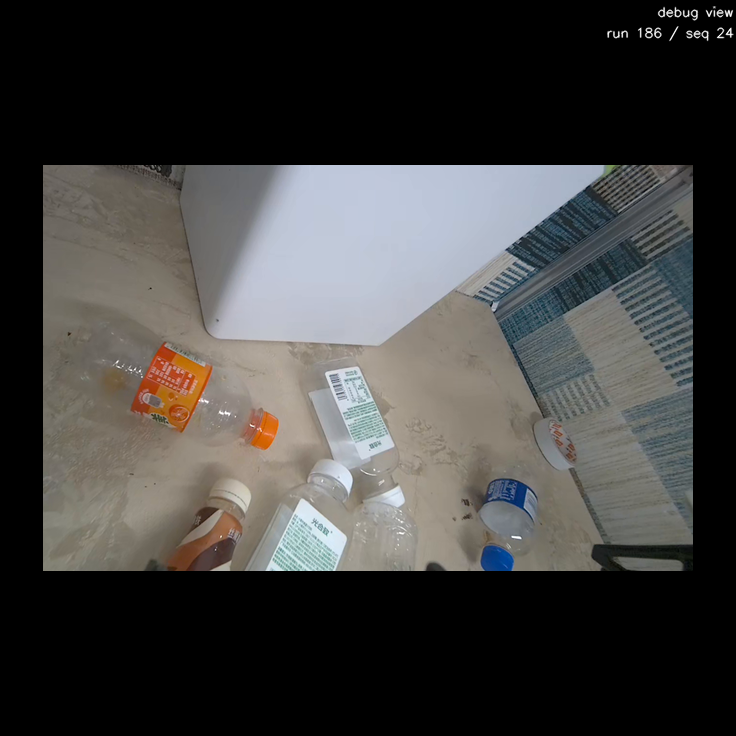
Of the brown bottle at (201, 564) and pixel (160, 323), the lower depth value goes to the brown bottle at (201, 564).
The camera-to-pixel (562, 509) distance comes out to 63 cm.
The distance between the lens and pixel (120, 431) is 22 cm.
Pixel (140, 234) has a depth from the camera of 31 cm.
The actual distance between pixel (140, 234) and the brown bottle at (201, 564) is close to 32 cm.
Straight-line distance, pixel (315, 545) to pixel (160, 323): 24 cm.
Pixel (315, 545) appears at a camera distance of 25 cm.
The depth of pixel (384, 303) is 39 cm.
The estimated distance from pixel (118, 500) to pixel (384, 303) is 31 cm.
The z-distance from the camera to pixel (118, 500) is 20 cm.
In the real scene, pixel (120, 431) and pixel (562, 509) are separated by 68 cm, point to point.
